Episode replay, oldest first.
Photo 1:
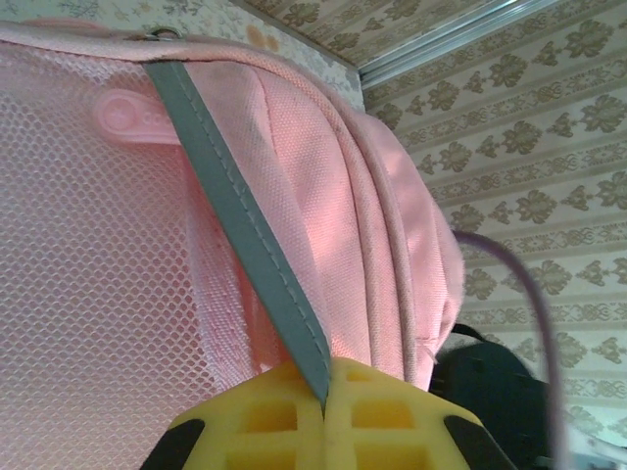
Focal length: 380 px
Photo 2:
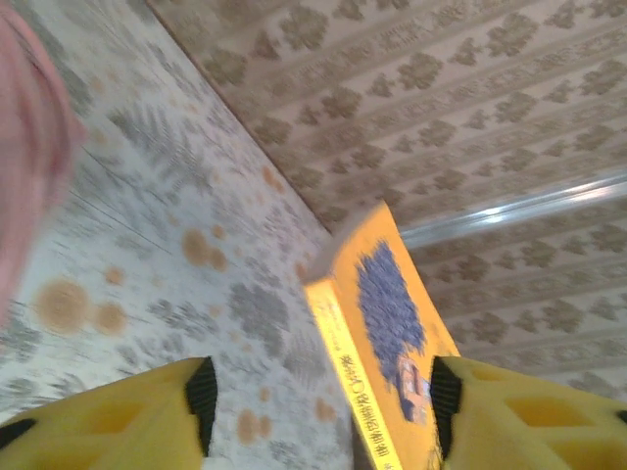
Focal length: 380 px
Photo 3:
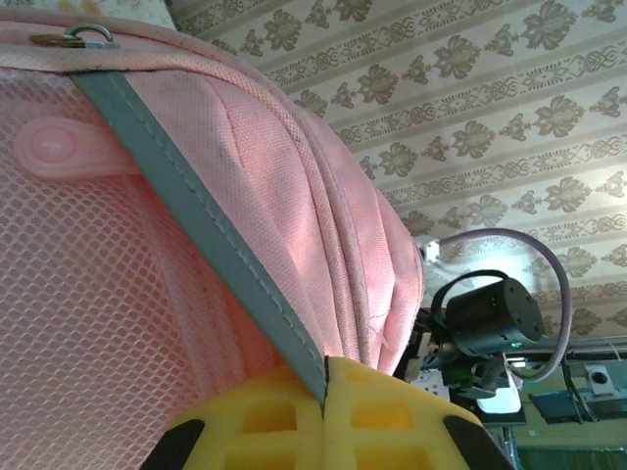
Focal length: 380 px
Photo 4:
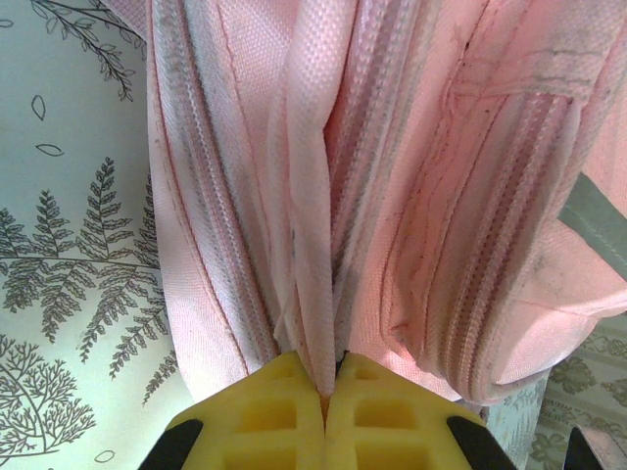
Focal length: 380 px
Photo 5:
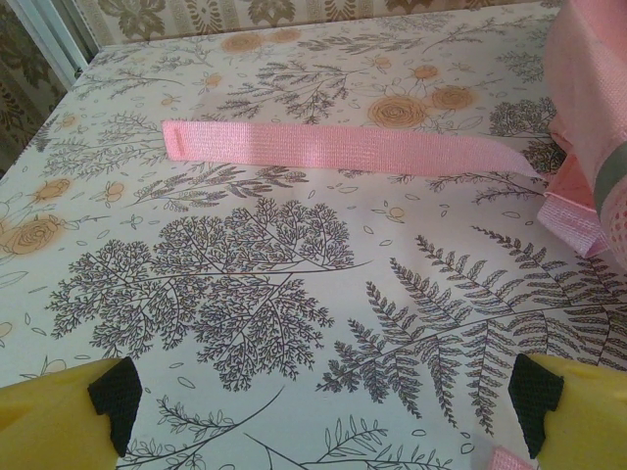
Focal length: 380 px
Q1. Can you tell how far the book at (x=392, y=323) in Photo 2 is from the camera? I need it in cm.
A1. 23.6

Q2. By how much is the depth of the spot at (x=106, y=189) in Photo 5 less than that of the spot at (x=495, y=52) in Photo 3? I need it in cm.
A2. 36.8

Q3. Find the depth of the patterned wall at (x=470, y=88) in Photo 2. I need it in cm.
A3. 63.2

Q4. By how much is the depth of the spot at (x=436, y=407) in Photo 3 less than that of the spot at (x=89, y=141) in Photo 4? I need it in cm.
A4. 5.6

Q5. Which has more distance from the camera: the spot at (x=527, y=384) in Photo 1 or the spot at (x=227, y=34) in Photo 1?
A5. spot at (x=227, y=34) in Photo 1

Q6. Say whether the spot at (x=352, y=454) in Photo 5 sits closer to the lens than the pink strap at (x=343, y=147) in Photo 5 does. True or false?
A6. True

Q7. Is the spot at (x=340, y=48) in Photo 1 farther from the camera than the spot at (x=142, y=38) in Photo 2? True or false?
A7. True

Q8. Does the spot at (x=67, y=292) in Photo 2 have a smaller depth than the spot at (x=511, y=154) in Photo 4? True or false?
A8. False

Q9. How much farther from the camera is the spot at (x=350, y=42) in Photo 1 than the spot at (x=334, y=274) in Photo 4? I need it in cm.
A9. 73.8

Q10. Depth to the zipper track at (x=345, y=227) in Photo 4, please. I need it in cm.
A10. 7.8

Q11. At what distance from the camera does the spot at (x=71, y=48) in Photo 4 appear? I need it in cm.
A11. 11.6

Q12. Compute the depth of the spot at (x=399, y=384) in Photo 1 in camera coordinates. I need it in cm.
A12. 7.5

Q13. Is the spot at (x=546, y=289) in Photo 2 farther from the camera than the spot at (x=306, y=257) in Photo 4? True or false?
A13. True

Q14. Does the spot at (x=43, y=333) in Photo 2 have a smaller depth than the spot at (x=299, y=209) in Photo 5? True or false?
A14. False

